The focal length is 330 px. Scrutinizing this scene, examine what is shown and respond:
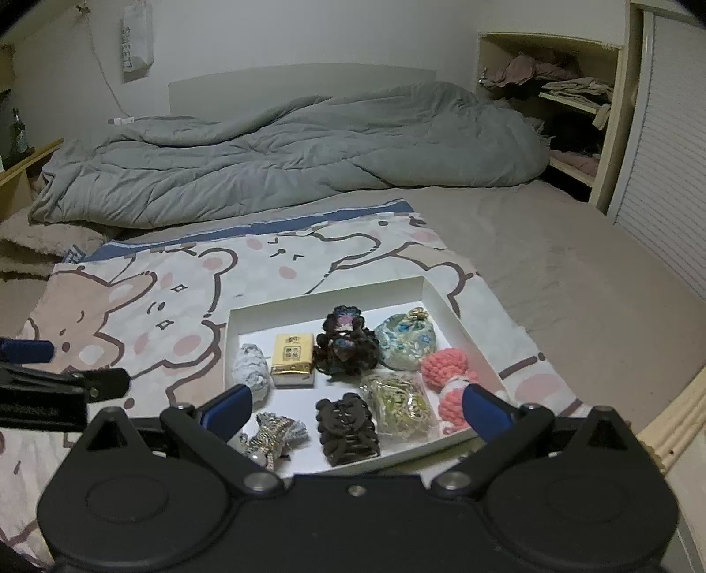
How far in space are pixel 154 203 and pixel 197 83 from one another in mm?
656

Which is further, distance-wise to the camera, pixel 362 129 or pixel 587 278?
pixel 362 129

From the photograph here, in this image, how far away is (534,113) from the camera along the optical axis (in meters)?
1.122

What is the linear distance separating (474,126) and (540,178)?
1.103 feet

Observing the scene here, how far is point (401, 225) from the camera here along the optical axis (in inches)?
29.08

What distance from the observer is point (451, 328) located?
0.464 metres

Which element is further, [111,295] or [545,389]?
[111,295]

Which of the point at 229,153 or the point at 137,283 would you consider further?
the point at 229,153

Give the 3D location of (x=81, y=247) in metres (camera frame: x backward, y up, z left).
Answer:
(-0.647, 0.161, 0.763)

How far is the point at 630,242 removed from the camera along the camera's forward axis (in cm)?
75.3

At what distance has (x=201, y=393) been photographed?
1.313 ft

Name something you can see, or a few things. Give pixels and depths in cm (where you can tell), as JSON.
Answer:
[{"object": "striped tassel", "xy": [276, 434], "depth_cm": 33.2}, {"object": "floral pouch", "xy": [406, 342], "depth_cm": 43.8}, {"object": "slatted door", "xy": [662, 154]}, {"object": "grey yarn ball", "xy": [250, 370], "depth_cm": 38.7}, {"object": "yellow tissue pack", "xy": [292, 358], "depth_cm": 42.0}, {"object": "dark crochet scrunchie", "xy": [347, 342], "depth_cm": 39.6}]

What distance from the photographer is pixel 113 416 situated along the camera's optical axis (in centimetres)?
7.0

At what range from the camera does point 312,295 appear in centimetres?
49.4

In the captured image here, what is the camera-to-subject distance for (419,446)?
30.3 centimetres

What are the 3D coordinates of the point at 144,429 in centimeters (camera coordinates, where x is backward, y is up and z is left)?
(-7.5, -3.6, 6.2)

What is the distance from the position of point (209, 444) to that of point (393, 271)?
56.5 cm

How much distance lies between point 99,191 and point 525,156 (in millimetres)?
1390
